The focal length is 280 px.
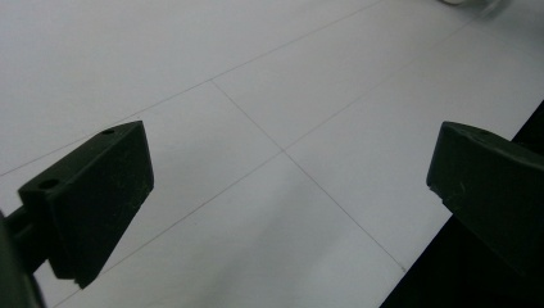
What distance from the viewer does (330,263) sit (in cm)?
16.0

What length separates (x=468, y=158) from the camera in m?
0.073

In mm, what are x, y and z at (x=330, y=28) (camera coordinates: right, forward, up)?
(62, 296, 134)

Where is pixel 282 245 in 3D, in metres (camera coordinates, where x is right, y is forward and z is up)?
(0.006, 0.164, -0.054)

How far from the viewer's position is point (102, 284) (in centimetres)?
14.4

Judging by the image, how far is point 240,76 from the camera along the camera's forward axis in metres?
0.242

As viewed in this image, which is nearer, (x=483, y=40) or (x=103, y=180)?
(x=103, y=180)

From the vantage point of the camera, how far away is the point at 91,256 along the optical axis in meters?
0.063

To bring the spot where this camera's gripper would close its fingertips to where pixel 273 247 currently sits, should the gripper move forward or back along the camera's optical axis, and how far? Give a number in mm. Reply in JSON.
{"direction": "forward", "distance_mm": 55}

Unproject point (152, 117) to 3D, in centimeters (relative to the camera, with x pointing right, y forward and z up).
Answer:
(-9.0, 20.8, 2.8)

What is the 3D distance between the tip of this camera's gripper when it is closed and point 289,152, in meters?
0.095

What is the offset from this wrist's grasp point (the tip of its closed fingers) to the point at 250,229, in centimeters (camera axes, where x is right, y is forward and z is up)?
(-1.8, 6.0, -5.0)

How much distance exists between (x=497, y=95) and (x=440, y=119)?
77 millimetres

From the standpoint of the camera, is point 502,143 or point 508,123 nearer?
point 502,143

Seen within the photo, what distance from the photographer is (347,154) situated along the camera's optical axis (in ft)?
0.674

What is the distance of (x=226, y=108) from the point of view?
0.220 meters

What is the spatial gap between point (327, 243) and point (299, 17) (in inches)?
9.64

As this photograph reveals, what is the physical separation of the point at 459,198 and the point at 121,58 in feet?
0.868

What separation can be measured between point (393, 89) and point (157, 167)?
0.684 feet

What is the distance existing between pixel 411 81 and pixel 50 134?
0.973 feet

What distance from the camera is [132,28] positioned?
0.875 feet

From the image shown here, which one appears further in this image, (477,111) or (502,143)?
(477,111)

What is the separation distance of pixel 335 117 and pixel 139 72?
0.552ft

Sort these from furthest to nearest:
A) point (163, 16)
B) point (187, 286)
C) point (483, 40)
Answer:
1. point (483, 40)
2. point (163, 16)
3. point (187, 286)

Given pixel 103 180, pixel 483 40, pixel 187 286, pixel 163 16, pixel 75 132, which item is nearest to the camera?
pixel 103 180

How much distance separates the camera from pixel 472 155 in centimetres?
7.2

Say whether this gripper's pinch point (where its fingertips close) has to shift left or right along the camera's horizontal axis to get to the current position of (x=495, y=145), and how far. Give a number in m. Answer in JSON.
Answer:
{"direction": "right", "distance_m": 0.050}
